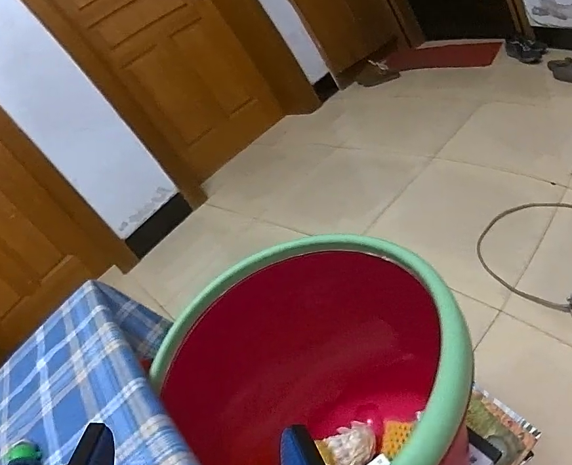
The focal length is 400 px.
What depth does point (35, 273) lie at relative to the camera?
1723 millimetres

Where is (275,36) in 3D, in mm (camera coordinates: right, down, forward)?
(-7, -1057, 2002)

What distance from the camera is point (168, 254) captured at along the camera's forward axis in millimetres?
1709

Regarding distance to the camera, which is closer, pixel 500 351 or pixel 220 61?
pixel 500 351

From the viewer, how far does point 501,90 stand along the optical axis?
5.100ft

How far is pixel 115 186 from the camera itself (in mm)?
1694

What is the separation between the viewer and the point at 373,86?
7.114 feet

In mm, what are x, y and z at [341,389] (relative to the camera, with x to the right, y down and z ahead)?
(64, 164, 413)

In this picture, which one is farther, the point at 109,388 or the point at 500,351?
the point at 500,351

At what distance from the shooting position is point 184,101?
2.03 meters

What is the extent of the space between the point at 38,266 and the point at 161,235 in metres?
0.65

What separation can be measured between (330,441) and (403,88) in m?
1.95

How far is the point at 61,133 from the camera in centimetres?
150.0

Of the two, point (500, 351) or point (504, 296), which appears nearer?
point (500, 351)

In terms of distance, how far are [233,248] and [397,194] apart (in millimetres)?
620

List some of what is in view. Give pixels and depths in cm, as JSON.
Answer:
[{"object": "blue checked table", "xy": [105, 391], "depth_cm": 27.0}, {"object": "small green toy", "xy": [22, 454], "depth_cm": 22.9}]

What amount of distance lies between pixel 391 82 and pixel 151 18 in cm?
128.8

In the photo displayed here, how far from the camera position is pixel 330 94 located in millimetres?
2330
